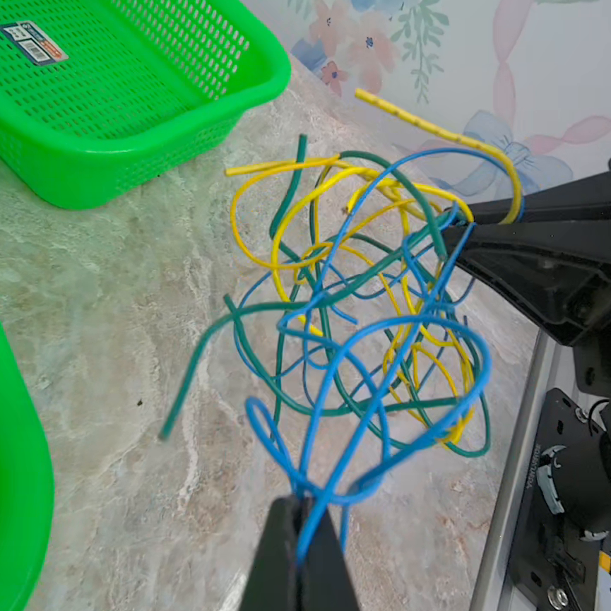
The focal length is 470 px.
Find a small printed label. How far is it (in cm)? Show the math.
Location: (24, 32)
Edges: (13, 22), (55, 62)
Size in the image = sqrt((55 - 13)**2 + (62 - 22)**2) = 58 px
True size ~ 5.5 cm
Depth = focal length * true size / size in the image = 470 * 5.5 / 58 = 44.6 cm
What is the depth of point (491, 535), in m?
0.36
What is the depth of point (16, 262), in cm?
31.5
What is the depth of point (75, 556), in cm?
24.5
